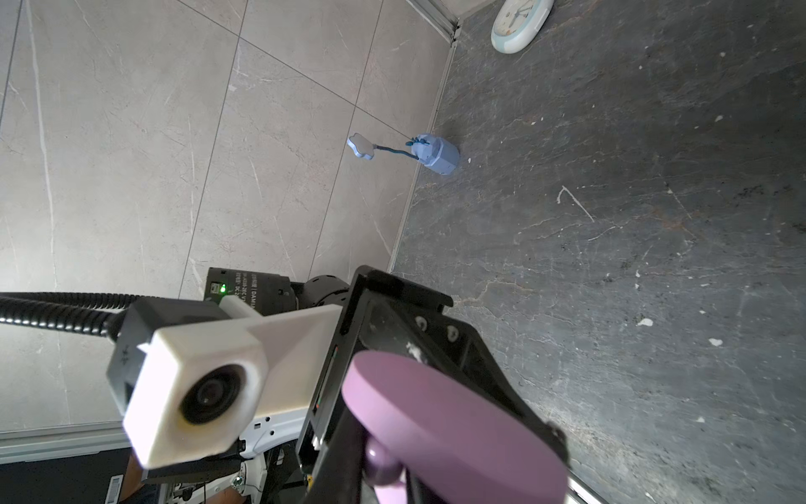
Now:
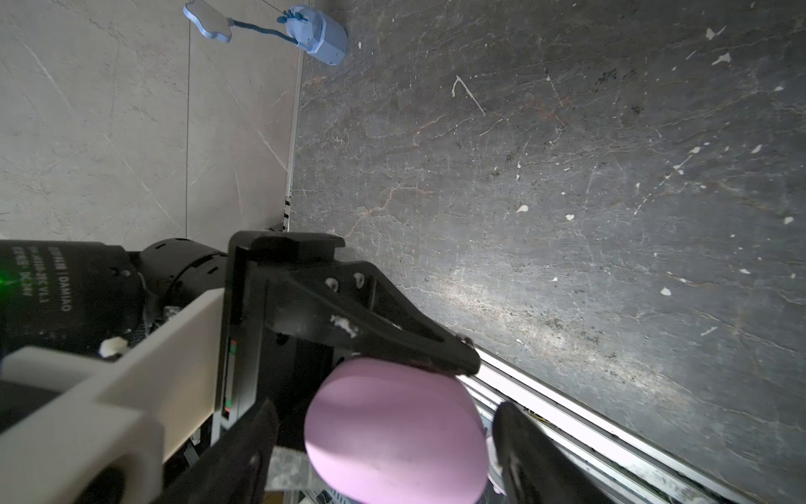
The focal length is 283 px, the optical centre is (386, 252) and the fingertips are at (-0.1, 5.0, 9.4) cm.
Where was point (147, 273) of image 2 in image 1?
[302, 298]
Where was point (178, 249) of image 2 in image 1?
[325, 283]
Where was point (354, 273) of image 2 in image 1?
[448, 325]
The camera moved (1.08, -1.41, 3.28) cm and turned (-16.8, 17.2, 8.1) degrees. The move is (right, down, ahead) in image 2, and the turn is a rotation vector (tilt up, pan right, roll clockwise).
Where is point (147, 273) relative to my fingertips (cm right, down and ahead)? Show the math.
Same point in image 1: (302, 298)
Lens distortion: small
With the camera's turn undone = (302, 298) rotated by (16.8, -17.2, -8.1) degrees = (201, 234)
Shift in x = 201 − 147 = 54 px
Pixels from centre = 201 − 386 = -185 px
Depth = (focal length × move right − pixels from centre × move ahead) / shift = (283 × 1.08 − (-185) × 3.28) / 54 = (305.64 − (-606.8)) / 54 = 912.44 / 54 = 16.9 cm
Right of the camera = (x − centre x) × depth / focal length = (147 − 386) × 16.9 / 283 = -14.3 cm
Down from the camera = (y − centre y) × depth / focal length = (273 − 252) × 16.9 / 283 = 1.3 cm
Offset = (right, down, depth) − fingertips = (-14.3, 1.3, 16.9) − (-0.1, 5.0, 9.4) = (-14.2, -3.7, 7.5) cm
Between the fingers? no
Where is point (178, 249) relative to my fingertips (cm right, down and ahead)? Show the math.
Same point in image 1: (325, 283)
Lens distortion: small
With the camera's turn undone = (325, 283) rotated by (16.8, -17.2, -8.1) degrees = (225, 214)
Shift in x = 225 − 178 = 47 px
Pixels from centre = 225 − 386 = -161 px
Depth = (focal length × move right − pixels from centre × move ahead) / shift = (283 × 1.08 − (-161) × 3.28) / 47 = (305.64 − (-528.08)) / 47 = 833.72 / 47 = 17.7 cm
Right of the camera = (x − centre x) × depth / focal length = (178 − 386) × 17.7 / 283 = -13.0 cm
Down from the camera = (y − centre y) × depth / focal length = (249 − 252) × 17.7 / 283 = -0.2 cm
Offset = (right, down, depth) − fingertips = (-13.0, -0.2, 17.7) − (-0.1, 5.0, 9.4) = (-12.9, -5.2, 8.3) cm
Between the fingers? no
